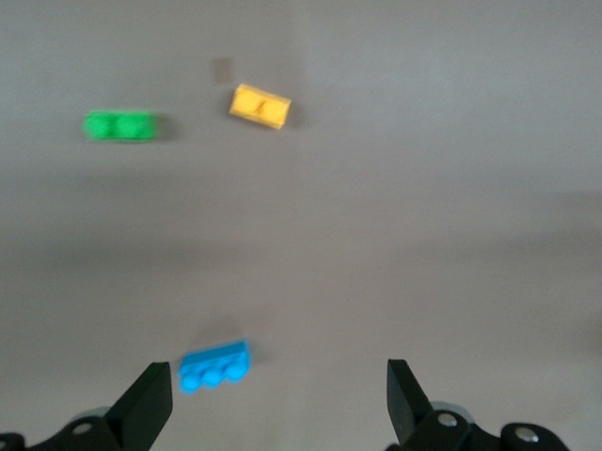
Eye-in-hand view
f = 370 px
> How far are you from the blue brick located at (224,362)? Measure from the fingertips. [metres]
0.388 m
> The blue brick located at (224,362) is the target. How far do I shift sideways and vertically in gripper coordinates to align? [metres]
0.103 m left, 0.157 m down
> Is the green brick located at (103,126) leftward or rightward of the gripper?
Left
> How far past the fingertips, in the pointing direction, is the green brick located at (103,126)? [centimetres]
24.9 cm
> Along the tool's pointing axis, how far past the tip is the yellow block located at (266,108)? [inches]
10.8 in
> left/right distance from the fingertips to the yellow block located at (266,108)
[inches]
1.3 in left
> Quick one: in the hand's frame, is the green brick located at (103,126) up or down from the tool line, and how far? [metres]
0.155 m up
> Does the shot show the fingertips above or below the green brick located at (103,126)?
Below
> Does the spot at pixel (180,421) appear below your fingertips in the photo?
Yes
